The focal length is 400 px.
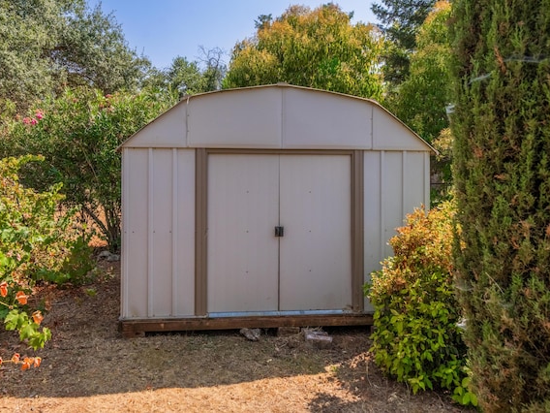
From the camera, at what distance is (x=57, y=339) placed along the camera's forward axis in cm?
392

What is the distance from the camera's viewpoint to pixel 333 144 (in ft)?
13.5

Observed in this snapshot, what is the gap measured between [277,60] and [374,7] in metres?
10.5

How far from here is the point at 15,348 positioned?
3.69 m

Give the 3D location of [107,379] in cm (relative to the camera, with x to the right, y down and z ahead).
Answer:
(-134, 139, 315)

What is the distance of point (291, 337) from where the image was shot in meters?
3.99

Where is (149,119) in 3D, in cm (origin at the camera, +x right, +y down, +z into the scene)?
(-204, -141, 641)

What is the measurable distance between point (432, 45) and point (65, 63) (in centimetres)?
1285

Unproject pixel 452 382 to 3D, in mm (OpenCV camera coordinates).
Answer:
(1329, 1316, 3012)

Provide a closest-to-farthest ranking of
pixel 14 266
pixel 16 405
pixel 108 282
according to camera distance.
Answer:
1. pixel 16 405
2. pixel 14 266
3. pixel 108 282

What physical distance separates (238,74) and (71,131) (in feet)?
21.9

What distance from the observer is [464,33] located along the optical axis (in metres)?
1.87

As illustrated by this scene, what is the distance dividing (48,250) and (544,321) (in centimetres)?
468

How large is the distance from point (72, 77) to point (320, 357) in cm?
1495

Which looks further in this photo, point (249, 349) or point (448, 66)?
point (249, 349)

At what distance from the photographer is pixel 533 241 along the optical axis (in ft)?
5.40

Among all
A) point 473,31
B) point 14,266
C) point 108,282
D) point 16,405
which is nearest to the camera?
point 473,31

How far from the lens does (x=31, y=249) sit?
3712 mm

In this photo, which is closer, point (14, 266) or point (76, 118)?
point (14, 266)

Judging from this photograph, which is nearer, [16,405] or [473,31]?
[473,31]

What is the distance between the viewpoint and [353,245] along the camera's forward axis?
13.8 feet

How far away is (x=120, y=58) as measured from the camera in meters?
15.1

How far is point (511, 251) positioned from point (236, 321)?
288 cm
